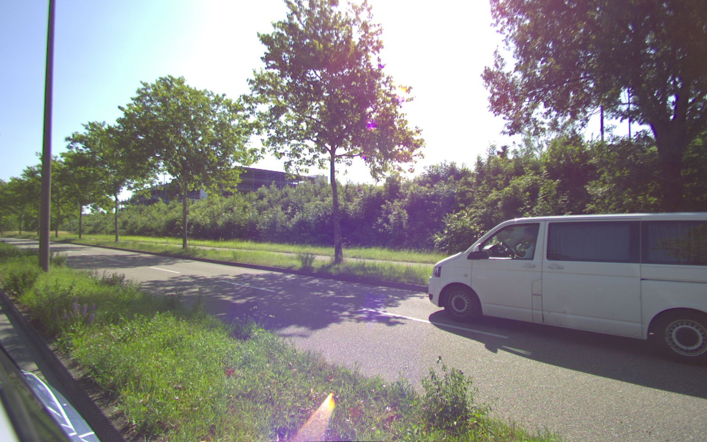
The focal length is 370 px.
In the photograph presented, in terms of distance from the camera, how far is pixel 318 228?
3044 cm

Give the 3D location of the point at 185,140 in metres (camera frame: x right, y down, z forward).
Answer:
(-11.49, -5.48, 26.04)

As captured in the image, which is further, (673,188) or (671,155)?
(671,155)

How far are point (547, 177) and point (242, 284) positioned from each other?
2159 cm

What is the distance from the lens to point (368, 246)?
88.9 ft

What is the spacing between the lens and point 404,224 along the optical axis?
26287 mm

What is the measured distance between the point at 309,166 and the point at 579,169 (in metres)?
16.3

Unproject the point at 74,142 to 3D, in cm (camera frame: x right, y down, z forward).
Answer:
(-2460, -674, 3308)

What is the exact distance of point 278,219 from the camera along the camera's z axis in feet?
115

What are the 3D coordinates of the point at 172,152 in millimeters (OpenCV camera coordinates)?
(-12152, -4511, 25412)

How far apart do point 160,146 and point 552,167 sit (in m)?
24.4

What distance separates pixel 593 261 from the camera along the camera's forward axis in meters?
5.23

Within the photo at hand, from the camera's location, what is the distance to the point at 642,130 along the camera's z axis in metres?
18.2

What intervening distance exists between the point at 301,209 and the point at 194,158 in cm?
1597

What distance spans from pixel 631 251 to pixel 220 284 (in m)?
9.60

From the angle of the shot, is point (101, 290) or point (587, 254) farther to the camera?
point (101, 290)

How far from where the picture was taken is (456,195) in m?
26.2

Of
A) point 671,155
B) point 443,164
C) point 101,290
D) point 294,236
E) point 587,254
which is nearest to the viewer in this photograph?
point 587,254

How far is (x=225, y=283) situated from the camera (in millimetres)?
11264

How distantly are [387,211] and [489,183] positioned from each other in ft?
25.2

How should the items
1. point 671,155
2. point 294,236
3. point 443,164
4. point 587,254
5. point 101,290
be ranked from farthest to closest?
point 294,236
point 443,164
point 671,155
point 101,290
point 587,254

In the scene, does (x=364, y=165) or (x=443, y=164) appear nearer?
(x=364, y=165)

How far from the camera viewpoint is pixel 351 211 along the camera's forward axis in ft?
96.2
